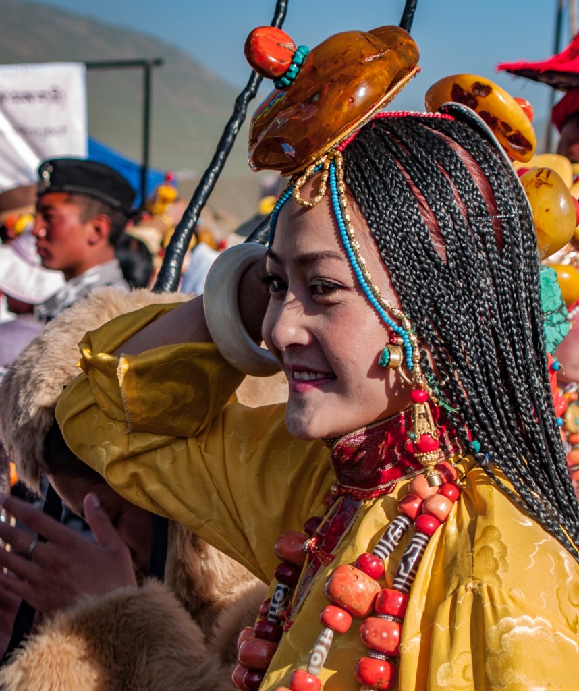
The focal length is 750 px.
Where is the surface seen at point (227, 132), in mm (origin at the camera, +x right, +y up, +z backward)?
(-175, 596, -2088)

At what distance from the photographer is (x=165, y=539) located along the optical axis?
185cm

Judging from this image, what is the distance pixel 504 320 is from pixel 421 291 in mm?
160

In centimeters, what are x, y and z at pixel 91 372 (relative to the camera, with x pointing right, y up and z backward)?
(-46, -6, -175)

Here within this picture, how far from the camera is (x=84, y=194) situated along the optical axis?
422 cm

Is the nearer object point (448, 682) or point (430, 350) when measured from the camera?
point (448, 682)

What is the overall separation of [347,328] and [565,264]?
0.61 m

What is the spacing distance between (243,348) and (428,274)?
0.55 metres

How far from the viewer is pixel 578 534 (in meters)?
1.22

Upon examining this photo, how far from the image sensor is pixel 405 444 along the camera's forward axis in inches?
51.3

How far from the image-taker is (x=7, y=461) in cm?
263

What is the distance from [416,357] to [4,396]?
1154 millimetres

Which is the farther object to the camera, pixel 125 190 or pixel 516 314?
pixel 125 190

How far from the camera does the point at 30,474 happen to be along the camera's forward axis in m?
1.85

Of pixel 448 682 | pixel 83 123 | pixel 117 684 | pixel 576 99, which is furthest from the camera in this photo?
pixel 83 123

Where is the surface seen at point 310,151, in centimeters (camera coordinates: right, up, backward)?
(4, 34, -131)

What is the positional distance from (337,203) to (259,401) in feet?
2.79

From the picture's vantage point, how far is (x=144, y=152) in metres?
9.64

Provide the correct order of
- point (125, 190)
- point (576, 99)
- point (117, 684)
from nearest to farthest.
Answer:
1. point (117, 684)
2. point (576, 99)
3. point (125, 190)

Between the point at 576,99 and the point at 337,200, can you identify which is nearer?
the point at 337,200

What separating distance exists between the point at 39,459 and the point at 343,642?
97cm

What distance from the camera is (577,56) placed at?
2.33 metres

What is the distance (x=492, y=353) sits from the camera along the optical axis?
1267mm
